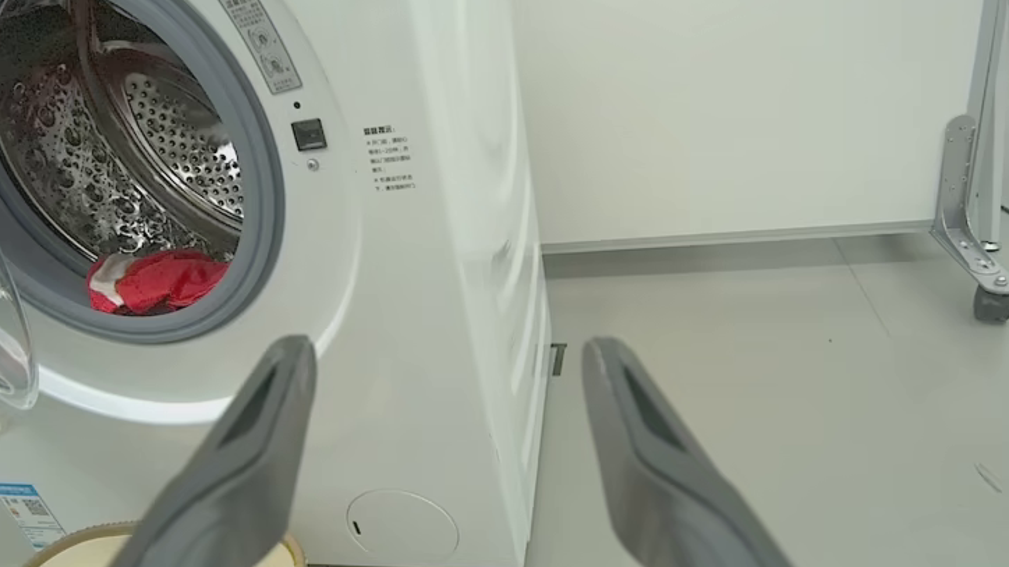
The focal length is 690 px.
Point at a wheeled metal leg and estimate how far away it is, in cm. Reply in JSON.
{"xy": [995, 297], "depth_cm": 80.2}
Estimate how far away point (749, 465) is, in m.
0.709
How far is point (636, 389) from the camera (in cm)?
9.1
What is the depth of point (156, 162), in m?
0.736
